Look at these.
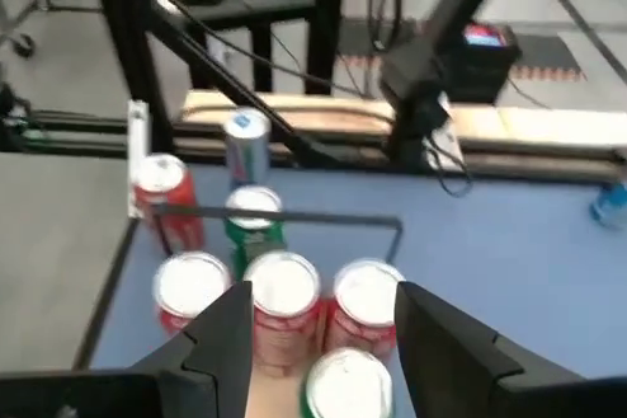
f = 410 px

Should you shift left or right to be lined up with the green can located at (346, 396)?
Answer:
The green can located at (346, 396) lies to the gripper's right.
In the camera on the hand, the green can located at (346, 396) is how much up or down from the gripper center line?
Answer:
In the tool frame, the up-or-down offset from the tool line to the green can located at (346, 396) is 13.0 centimeters down.
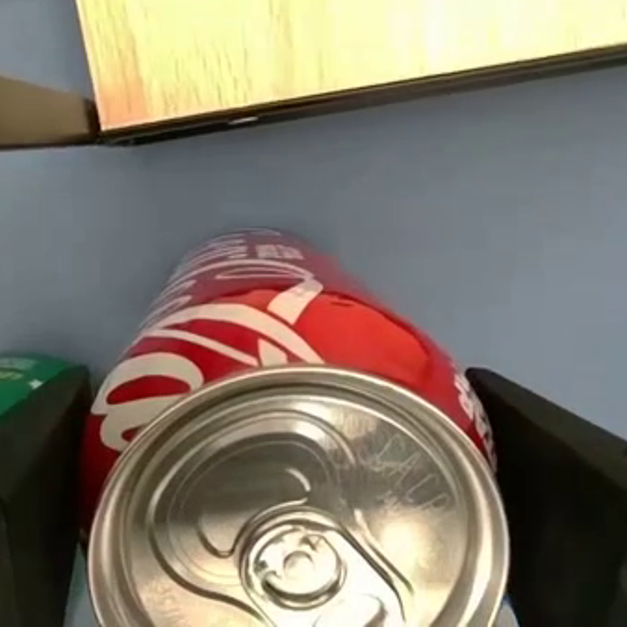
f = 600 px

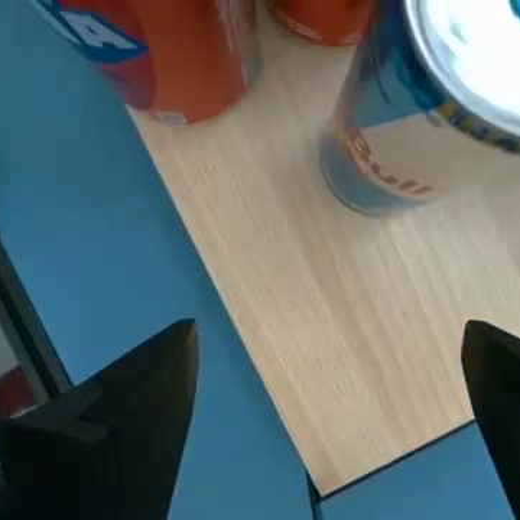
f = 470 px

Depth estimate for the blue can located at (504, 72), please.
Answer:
Along the camera's viewing axis, the blue can located at (504, 72) is 7.5 centimeters out.
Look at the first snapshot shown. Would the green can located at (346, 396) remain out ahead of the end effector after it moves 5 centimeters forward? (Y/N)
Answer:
Y.
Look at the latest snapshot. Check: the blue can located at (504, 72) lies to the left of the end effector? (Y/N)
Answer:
N.
